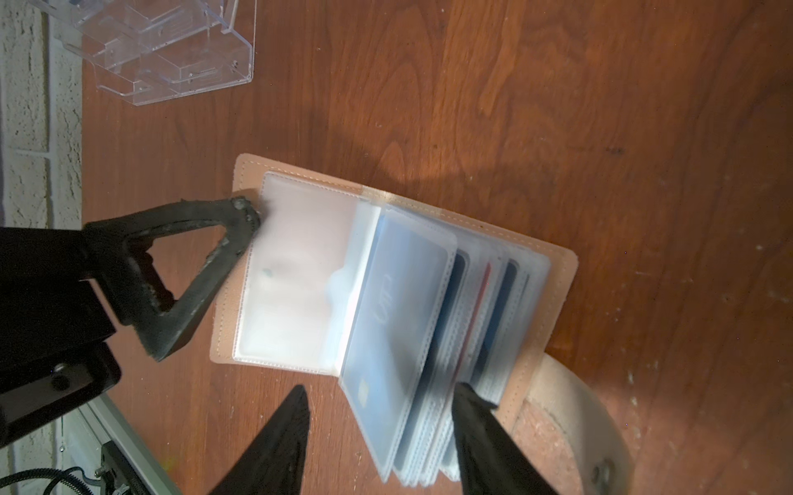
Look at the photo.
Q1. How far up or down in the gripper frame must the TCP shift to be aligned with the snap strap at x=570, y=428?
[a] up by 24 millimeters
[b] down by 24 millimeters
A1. [b]

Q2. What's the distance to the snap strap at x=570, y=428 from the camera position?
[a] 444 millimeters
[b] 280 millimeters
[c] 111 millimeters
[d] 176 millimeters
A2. [c]

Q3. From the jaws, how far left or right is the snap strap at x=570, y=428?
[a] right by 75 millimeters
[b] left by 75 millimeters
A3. [a]

